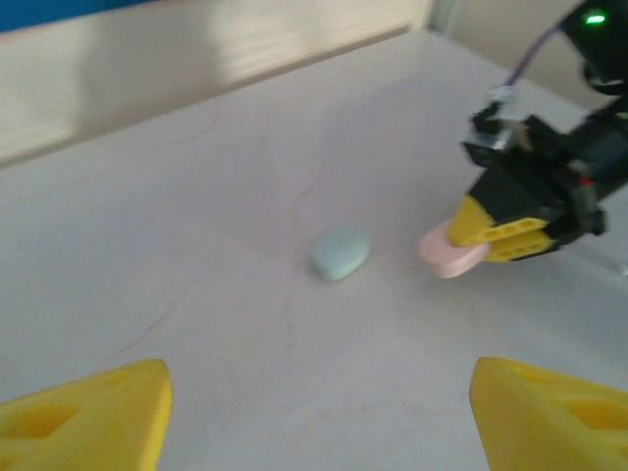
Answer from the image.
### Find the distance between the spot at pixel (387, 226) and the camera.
Around 16.1 inches.

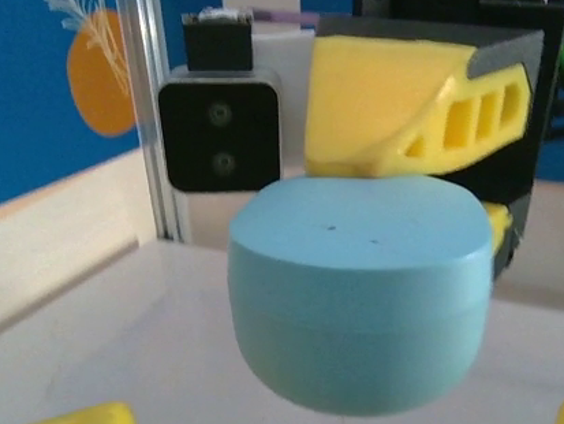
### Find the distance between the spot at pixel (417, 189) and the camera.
Around 3.7 inches.

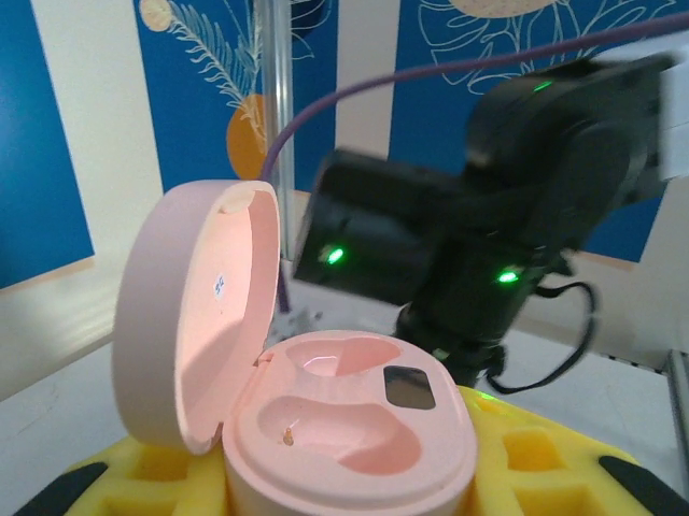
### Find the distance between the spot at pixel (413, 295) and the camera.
Around 8.0 inches.

